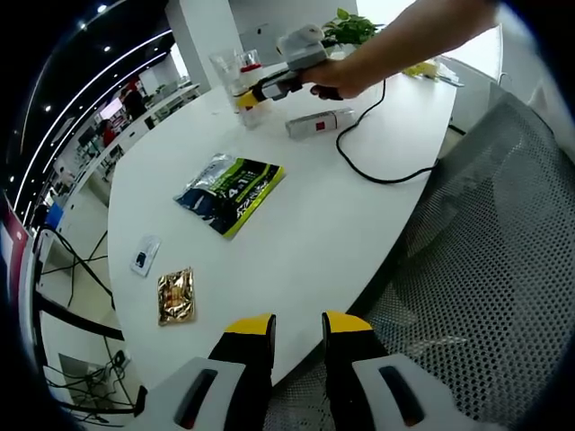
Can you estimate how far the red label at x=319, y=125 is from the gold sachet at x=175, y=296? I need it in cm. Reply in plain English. They're about 32 cm apart.
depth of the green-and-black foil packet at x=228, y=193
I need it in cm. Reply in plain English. About 24 cm from the camera.
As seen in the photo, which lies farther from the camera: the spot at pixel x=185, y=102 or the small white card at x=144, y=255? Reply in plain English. I'd go with the spot at pixel x=185, y=102.
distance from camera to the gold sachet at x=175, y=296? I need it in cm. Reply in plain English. That's 18 cm.
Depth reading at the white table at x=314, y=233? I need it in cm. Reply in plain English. Approximately 19 cm.
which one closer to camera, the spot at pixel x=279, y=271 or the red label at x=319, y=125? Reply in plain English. The nearer one is the spot at pixel x=279, y=271.
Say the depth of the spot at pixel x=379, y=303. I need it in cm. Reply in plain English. I'd estimate 15 cm.
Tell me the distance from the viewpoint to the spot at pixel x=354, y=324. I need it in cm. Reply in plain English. Depth: 9 cm.
